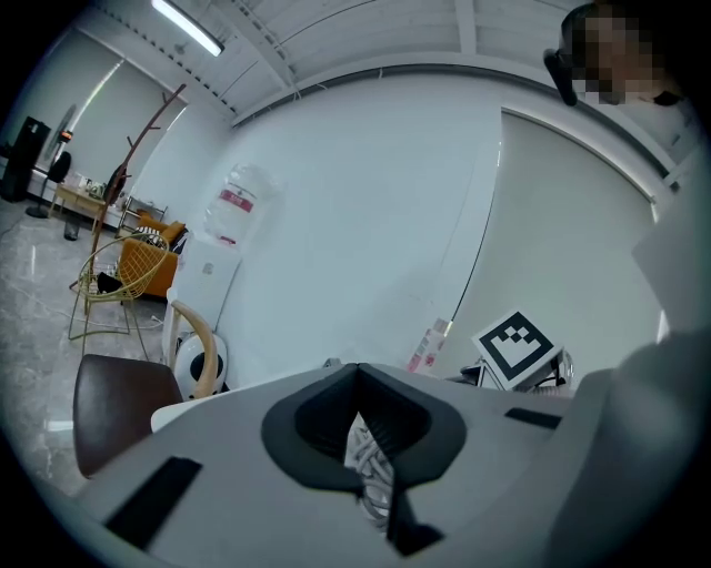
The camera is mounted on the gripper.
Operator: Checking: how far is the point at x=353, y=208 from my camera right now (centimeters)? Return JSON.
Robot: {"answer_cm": 67.2}
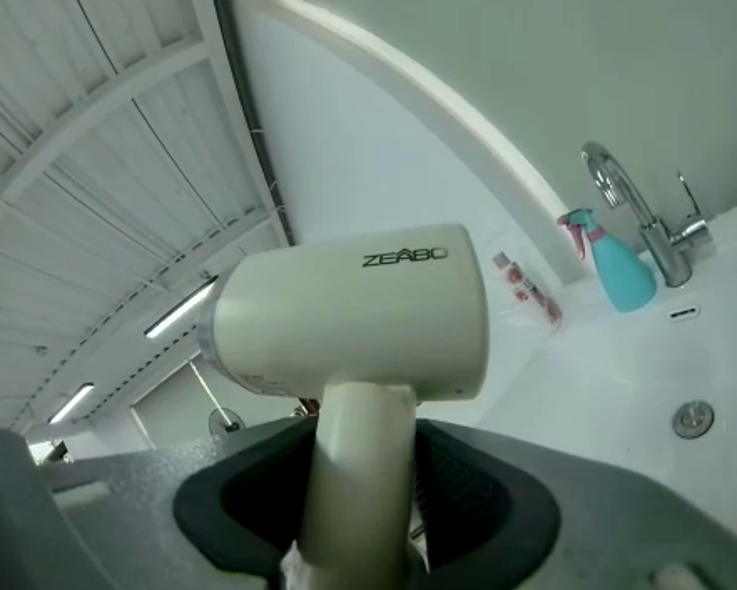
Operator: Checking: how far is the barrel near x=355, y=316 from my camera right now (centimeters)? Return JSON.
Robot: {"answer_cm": 8.6}
